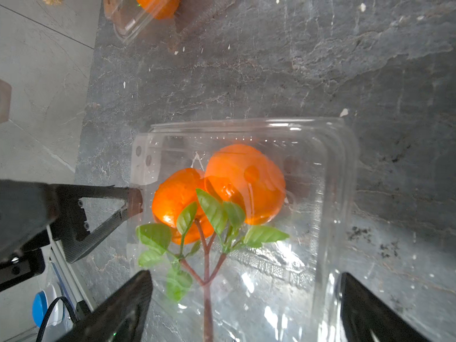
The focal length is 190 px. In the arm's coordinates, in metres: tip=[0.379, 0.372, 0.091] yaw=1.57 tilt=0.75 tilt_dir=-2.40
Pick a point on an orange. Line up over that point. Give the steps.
Orange: at (243, 177)
Going straight down, the gripper lands at: (295, 242)
Error right in the picture ≈ -0.019 m
Error up in the picture ≈ 0.049 m
Picture right, in the arm's axes = (cos(yaw), sin(yaw)) = (cos(1.57), sin(1.57)) = (0.001, 1.000)
Picture up, in the arm's axes = (-sin(yaw), cos(yaw)) = (-1.000, 0.001)
Move = error right * picture right + error up * picture up = -0.019 * (0.001, 1.000) + 0.049 * (-1.000, 0.001) = (-0.049, -0.019) m
New position = tip + move = (0.379, 0.372) + (-0.049, -0.019) = (0.330, 0.353) m
Distance to move = sqrt((-0.049)^2 + (-0.019)^2) = 0.053 m
Lined up already (within 0.02 m)? 0.053 >= 0.02, so no
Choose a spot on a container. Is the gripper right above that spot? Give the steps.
Container: at (274, 287)
Going straight down, the gripper lands at: (295, 242)
Error right in the picture ≈ -0.019 m
Error up in the picture ≈ -0.040 m
Picture right, in the arm's axes = (cos(yaw), sin(yaw)) = (cos(1.57), sin(1.57)) = (0.001, 1.000)
Picture up, in the arm's axes = (-sin(yaw), cos(yaw)) = (-1.000, 0.001)
Move = error right * picture right + error up * picture up = -0.019 * (0.001, 1.000) + (-0.040) * (-1.000, 0.001) = (0.040, -0.019) m
New position = tip + move = (0.379, 0.372) + (0.040, -0.019) = (0.419, 0.353) m
Distance to move = sqrt(0.040^2 + (-0.019)^2) = 0.044 m
Lined up (within 0.02 m)? 0.044 >= 0.02, so no
